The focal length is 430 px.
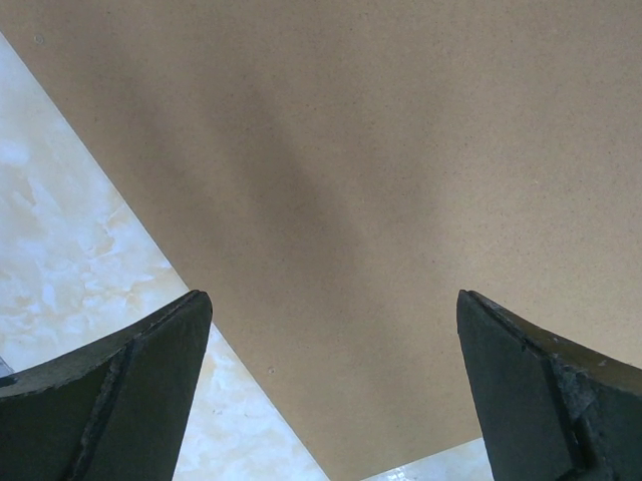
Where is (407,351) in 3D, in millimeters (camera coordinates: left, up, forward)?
(-49, -63, 243)

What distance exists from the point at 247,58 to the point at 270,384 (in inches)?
7.06

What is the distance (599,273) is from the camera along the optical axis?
0.217m

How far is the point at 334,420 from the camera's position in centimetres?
26.6

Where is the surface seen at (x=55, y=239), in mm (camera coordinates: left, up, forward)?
(142, 0, 234)

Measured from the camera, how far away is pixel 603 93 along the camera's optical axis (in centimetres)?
18.6

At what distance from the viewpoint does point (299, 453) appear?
279 millimetres

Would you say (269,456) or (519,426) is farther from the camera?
(269,456)

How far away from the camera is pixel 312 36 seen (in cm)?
18.7

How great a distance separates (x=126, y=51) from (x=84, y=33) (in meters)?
0.020

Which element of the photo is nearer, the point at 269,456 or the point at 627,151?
the point at 627,151

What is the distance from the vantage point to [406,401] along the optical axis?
10.10 inches

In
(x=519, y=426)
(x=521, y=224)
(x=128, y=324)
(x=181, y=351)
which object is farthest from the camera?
(x=128, y=324)

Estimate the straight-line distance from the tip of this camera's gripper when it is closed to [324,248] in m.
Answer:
0.076

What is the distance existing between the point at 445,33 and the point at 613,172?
4.05 inches

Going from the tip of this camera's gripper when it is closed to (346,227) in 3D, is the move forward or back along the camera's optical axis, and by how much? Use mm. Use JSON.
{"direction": "forward", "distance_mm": 69}

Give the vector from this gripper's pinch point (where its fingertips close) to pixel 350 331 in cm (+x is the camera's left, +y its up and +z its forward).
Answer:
(-1.3, -3.1, 9.2)

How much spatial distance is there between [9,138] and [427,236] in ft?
0.697

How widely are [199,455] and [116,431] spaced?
9.08 inches

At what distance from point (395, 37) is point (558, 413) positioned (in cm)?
16.0

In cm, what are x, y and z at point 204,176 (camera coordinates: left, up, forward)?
(5.7, 3.1, 21.5)

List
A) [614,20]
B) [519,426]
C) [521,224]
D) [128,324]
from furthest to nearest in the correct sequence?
[128,324], [521,224], [614,20], [519,426]

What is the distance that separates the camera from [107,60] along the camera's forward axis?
0.198m

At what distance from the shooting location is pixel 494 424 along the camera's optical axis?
112 mm

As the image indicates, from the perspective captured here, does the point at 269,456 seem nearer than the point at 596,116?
No

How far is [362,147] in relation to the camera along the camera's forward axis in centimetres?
20.3

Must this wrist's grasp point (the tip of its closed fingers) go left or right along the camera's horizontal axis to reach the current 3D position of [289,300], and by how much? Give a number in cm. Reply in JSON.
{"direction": "left", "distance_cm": 2.1}
